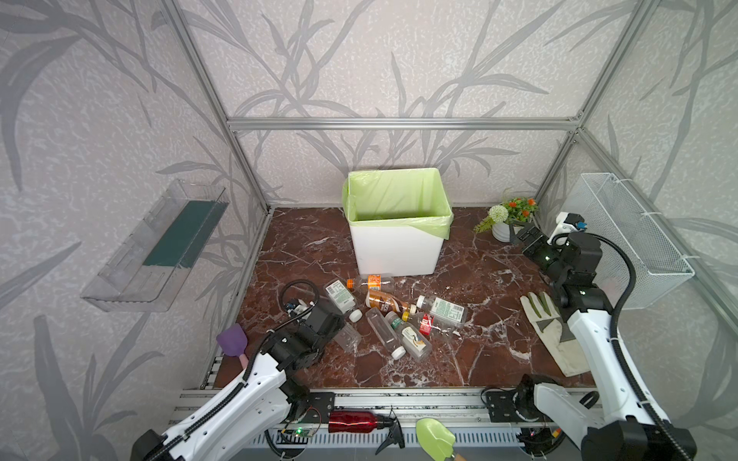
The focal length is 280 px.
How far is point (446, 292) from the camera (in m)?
0.979
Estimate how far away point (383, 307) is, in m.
0.892
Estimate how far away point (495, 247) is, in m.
1.106
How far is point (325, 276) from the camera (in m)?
1.018
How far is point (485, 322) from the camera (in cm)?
91.1
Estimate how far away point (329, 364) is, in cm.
82.4
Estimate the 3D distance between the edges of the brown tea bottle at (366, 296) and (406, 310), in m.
0.135
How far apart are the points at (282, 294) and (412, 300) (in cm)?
44.0
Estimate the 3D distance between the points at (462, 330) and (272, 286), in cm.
66.1
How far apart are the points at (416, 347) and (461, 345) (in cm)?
15.7
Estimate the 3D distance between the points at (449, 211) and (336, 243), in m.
0.506
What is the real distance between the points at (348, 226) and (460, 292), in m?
0.465
